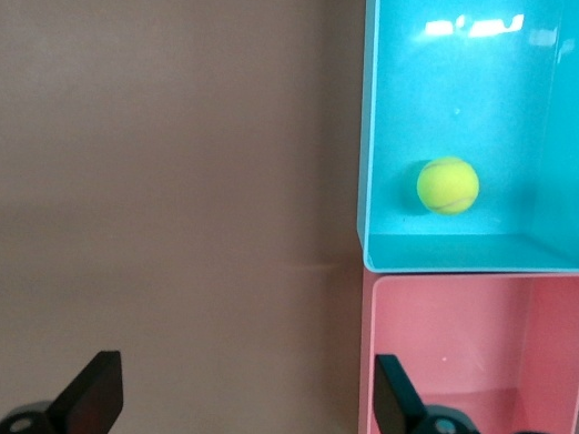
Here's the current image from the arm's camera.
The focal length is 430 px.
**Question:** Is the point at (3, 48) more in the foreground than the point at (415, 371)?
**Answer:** yes

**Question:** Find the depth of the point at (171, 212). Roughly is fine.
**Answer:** 0.53 m, roughly.

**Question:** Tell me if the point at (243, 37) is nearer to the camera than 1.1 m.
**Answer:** yes

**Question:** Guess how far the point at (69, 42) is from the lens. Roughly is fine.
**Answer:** That's 0.48 m.

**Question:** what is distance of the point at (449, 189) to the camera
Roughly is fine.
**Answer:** It's roughly 0.47 m from the lens.

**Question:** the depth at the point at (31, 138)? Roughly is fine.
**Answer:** Its depth is about 0.51 m.

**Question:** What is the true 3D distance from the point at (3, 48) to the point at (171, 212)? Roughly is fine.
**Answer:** Estimated: 0.27 m.

